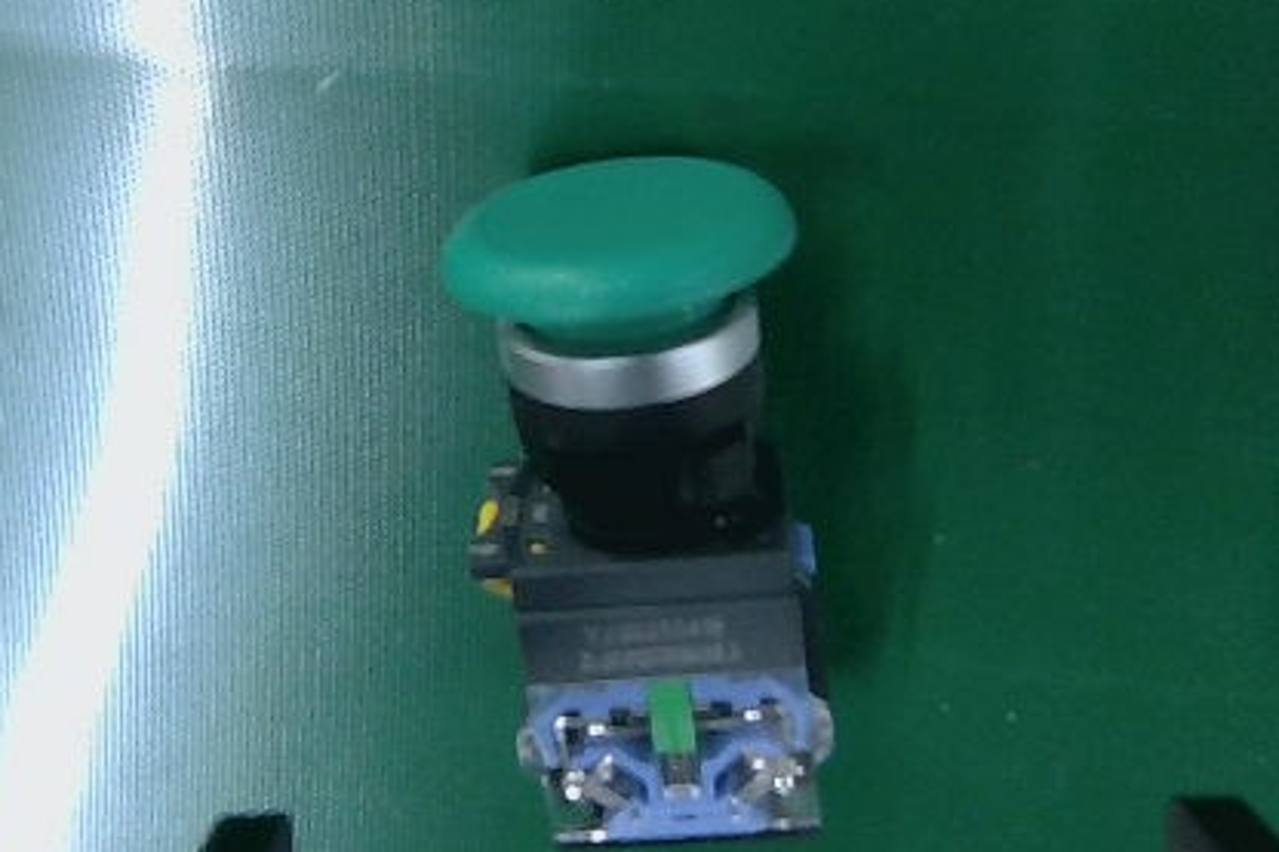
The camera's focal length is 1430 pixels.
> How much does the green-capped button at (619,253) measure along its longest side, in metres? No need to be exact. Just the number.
0.04
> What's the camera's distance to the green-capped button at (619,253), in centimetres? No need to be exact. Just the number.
15
